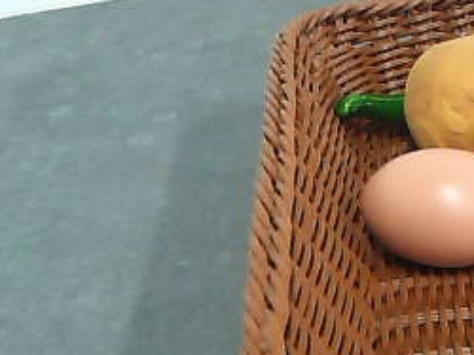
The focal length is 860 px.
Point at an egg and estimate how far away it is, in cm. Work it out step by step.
Position in the image: (446, 207)
Endpoints: (445, 149), (445, 266)
Span in pixels = 266 - 149 = 117 px
Real span ≈ 4.3 cm
Depth = focal length × real span / span in pixels = 860 × 4.3 / 117 = 31.6 cm
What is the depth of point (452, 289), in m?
0.31
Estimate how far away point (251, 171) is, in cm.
43.5
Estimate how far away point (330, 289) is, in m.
0.28
